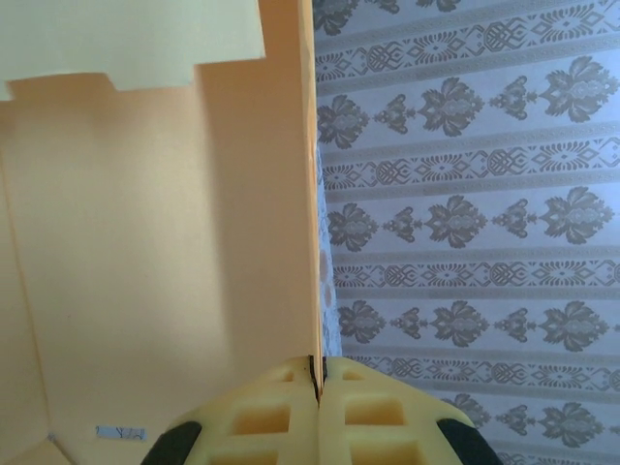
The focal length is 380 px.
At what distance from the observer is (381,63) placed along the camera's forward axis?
1.532ft

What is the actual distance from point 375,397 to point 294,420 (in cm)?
1.6

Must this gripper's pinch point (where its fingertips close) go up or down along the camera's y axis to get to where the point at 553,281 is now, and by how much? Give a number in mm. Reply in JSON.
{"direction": "down", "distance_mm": 25}

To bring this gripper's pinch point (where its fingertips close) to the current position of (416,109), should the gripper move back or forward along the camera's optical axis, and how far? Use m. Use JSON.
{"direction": "forward", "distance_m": 0.374}

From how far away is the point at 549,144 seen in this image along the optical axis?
1.423ft

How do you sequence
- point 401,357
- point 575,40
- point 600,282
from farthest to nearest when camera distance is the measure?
point 401,357
point 600,282
point 575,40

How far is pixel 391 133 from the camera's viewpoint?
1.582 feet

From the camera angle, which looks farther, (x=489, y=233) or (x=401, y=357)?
(x=401, y=357)

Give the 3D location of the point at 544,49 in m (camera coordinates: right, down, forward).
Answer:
(0.257, -0.202, 0.415)

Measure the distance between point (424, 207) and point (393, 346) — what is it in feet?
0.680

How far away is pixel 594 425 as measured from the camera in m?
0.489

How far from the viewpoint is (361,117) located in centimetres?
48.8

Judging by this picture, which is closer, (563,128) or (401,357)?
(563,128)

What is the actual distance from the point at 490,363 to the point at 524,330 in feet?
0.213

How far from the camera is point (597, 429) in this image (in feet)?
1.603

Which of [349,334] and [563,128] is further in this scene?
[349,334]

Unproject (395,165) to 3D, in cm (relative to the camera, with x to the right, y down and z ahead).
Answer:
(10.7, -8.7, 48.9)

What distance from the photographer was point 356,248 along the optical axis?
0.531 metres

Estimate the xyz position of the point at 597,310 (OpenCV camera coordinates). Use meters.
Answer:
(0.348, 0.096, 0.457)

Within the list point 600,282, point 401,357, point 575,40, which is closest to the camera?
point 575,40

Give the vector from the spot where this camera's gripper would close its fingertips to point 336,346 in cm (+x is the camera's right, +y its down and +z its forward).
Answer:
(3.1, 11.7, 41.4)

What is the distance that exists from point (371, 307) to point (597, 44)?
1.332ft

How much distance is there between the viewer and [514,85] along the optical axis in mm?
431

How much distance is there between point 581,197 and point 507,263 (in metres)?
0.112

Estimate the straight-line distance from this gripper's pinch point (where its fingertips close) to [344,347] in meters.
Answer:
0.499

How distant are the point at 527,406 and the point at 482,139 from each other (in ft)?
1.195

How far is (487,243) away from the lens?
18.81 inches
